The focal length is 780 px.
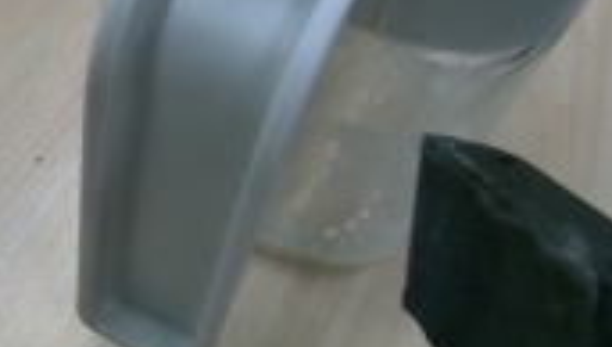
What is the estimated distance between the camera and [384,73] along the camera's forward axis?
0.111 m

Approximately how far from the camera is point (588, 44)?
8.57 inches

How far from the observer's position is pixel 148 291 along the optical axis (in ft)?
0.365

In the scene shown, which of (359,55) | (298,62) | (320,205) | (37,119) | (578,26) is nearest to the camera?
(298,62)

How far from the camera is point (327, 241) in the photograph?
0.489 feet

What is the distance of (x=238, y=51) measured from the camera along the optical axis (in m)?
0.079

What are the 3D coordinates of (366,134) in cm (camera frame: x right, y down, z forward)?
(0.9, -0.6, 12.3)

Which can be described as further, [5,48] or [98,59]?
[5,48]

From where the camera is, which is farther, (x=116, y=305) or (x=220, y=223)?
(x=116, y=305)

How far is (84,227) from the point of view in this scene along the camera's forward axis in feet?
0.337

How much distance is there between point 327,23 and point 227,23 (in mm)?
10

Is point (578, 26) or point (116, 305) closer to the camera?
point (116, 305)

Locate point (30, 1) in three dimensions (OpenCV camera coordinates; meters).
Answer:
(-0.069, -0.044, 0.186)

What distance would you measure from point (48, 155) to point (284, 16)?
0.101 m

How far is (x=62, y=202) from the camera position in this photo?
159 millimetres

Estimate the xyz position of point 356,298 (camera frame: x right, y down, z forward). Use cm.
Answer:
(0.9, 2.5, 16.3)

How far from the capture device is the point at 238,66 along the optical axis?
0.080 meters

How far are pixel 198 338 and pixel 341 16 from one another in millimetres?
56

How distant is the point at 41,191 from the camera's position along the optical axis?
0.521 feet

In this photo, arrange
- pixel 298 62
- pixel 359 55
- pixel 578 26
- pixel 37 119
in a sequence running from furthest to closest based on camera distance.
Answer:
1. pixel 578 26
2. pixel 37 119
3. pixel 359 55
4. pixel 298 62

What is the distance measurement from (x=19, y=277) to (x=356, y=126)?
0.075m

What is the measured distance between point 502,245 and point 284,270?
8.0 centimetres

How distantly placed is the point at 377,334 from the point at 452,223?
0.225 feet
